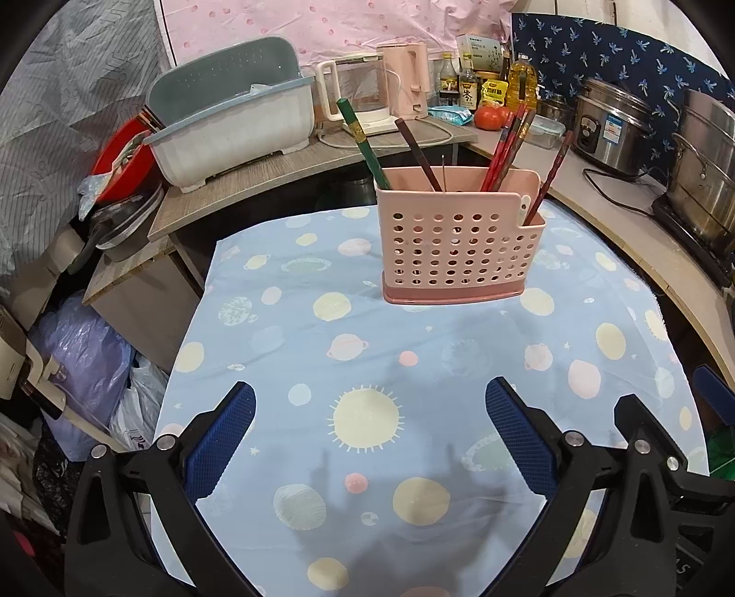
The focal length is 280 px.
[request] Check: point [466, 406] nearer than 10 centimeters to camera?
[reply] nope
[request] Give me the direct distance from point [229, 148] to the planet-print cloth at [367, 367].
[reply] Estimated: 55.0 centimeters.
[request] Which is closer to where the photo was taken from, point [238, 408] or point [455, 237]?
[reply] I'd say point [238, 408].
